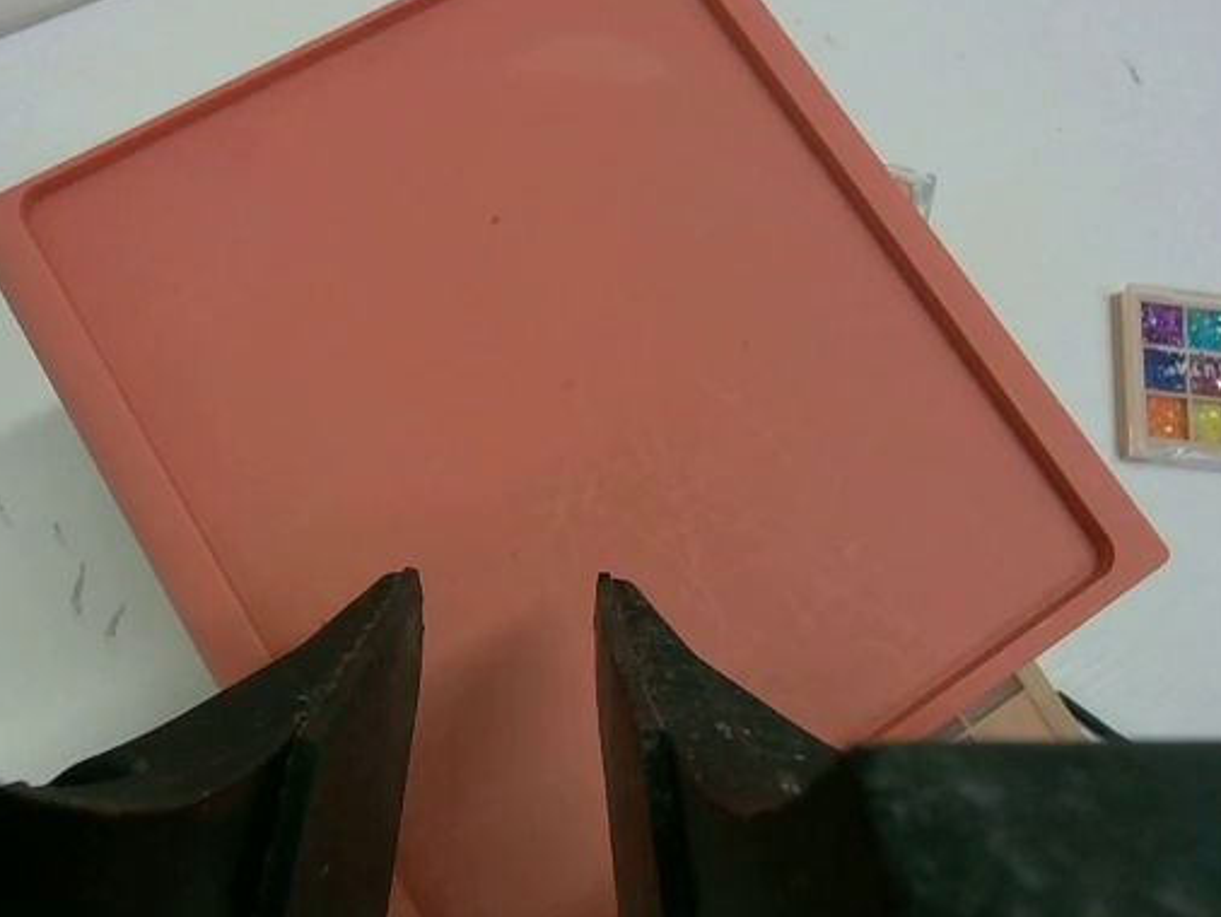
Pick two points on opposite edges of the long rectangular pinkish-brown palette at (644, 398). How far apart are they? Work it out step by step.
Physical span ≈ 18.2 cm
Edges: (198, 646), (932, 238)
Apparent span = √((932 − 198)² + (646 − 238)²) = 840 px
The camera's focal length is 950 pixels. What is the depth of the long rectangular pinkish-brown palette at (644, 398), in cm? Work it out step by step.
Distance = focal length × physical span / apparent span = 950 × 18.2 / 840 = 20.6 cm
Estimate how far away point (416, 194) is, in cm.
21.1
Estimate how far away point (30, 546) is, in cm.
33.1
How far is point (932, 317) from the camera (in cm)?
21.5
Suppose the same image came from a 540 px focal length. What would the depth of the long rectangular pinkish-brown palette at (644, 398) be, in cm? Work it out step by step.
Distance = focal length × physical span / apparent span = 540 × 18.2 / 840 = 11.7 cm
